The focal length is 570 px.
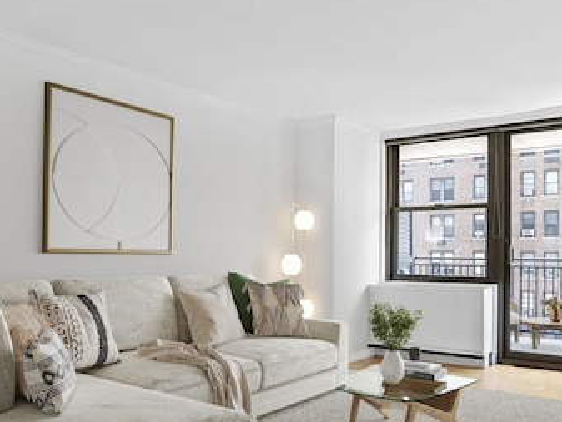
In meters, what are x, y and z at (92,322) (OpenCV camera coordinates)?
(-1.02, 0.61, 3.10)

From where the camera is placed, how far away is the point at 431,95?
4736mm

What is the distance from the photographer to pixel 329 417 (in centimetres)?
359

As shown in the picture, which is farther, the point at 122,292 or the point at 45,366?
the point at 122,292

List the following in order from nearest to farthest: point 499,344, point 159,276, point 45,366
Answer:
point 45,366 < point 159,276 < point 499,344

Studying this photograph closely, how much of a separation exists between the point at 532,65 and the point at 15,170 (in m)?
3.45

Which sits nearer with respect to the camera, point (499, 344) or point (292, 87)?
point (292, 87)

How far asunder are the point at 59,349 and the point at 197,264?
2277 millimetres

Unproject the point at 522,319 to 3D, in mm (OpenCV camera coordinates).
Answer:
(2401, 1077, 5464)

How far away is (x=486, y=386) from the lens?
4.45m

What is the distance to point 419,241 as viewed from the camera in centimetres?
608

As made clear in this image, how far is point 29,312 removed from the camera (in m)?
2.77

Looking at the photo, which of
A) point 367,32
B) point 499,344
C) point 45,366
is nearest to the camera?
point 45,366

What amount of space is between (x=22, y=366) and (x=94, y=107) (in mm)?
2094

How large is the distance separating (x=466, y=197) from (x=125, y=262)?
3.47 m

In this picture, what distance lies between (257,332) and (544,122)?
333 centimetres

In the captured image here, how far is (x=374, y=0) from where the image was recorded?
3.00 m

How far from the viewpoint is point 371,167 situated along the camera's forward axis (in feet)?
19.9

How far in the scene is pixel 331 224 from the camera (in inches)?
213

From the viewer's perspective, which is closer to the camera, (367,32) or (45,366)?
(45,366)

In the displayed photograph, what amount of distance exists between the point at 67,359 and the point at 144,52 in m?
2.17

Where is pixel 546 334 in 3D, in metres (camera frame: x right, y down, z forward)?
(2.71, 1.26, 5.60)

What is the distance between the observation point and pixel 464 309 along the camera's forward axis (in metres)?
5.31
